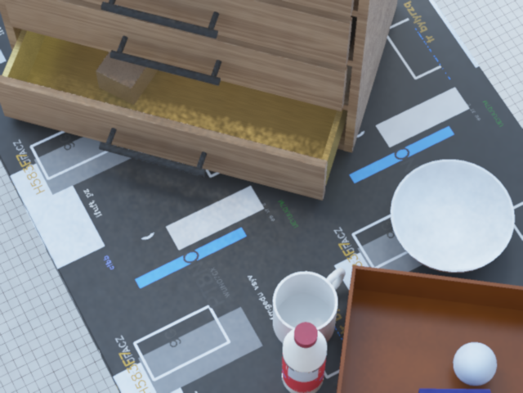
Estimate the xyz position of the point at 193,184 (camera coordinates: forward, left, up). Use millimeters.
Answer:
(2082, 97, 17)

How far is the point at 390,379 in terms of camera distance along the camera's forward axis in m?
1.95

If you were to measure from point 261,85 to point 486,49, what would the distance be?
3.469 ft

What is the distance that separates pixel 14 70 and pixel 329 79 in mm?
466

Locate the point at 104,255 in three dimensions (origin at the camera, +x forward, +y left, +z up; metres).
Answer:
(2.035, 0.219, -0.082)

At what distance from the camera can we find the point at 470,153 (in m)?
2.10

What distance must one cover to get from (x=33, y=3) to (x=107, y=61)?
0.551 feet

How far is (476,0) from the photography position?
2979 millimetres

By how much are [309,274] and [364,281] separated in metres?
0.09

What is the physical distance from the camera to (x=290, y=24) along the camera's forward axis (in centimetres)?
182.5

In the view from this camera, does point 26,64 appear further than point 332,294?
Yes

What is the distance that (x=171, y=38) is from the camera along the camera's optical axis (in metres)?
1.94

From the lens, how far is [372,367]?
1960 mm

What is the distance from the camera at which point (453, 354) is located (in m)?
1.97

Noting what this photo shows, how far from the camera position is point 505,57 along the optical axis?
292.0cm

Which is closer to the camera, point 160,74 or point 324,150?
point 324,150

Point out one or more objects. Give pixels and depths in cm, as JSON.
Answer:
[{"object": "ball", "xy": [475, 363], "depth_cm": 190.4}, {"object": "bottle", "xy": [304, 359], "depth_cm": 183.2}]

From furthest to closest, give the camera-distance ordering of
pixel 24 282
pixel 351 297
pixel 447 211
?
pixel 24 282 → pixel 447 211 → pixel 351 297
